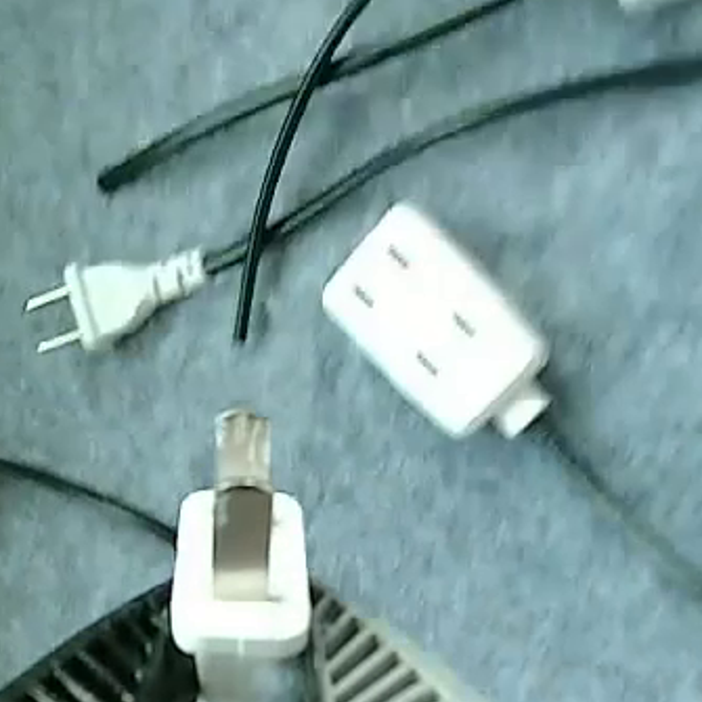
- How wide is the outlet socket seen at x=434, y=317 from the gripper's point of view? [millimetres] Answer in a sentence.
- Edge to edge, the outlet socket seen at x=434, y=317 spans 32 millimetres.
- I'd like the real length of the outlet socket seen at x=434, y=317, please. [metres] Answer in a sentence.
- Tip to tip, the outlet socket seen at x=434, y=317 measures about 0.059 metres.
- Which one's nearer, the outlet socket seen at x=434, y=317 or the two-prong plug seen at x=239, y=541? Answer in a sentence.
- Between the outlet socket seen at x=434, y=317 and the two-prong plug seen at x=239, y=541, the one closer to the camera is the two-prong plug.
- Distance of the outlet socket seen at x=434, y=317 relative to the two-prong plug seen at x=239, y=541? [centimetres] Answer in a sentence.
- The segment joining the two-prong plug seen at x=239, y=541 and the outlet socket seen at x=434, y=317 has a length of 11.3 centimetres.
